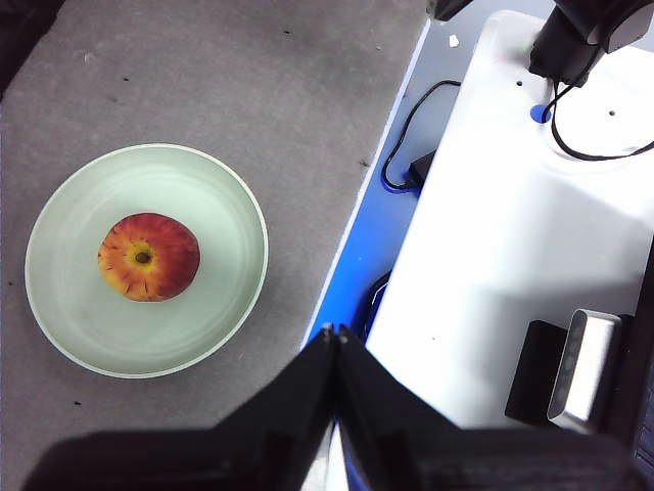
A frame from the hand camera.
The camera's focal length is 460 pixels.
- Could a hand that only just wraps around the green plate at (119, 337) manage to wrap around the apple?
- yes
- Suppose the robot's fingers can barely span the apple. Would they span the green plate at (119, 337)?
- no
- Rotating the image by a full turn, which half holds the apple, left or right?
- left
